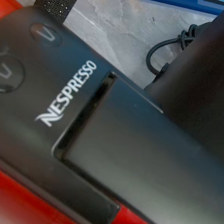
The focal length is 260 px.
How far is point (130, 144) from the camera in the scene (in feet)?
0.300

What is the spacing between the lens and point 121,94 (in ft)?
0.326

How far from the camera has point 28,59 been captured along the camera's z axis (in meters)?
0.091

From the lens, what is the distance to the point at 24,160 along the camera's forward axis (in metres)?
0.084

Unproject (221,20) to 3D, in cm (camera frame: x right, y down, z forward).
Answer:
(10.2, -7.9, 23.2)

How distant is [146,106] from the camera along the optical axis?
102mm

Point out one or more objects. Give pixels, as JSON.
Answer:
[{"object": "black cord", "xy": [181, 39]}]

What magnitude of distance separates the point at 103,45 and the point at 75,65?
0.302m

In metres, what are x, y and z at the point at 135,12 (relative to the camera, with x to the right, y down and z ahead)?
(0.044, -0.162, 0.451)

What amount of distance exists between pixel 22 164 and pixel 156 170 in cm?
4.4

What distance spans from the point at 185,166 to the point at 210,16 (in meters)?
0.541

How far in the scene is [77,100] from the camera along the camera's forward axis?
0.301ft

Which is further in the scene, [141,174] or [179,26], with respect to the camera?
[179,26]

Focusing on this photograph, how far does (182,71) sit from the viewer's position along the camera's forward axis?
269 mm

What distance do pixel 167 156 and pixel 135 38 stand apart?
35.5 cm

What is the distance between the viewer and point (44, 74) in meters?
0.091

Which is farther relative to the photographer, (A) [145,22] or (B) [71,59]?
(A) [145,22]
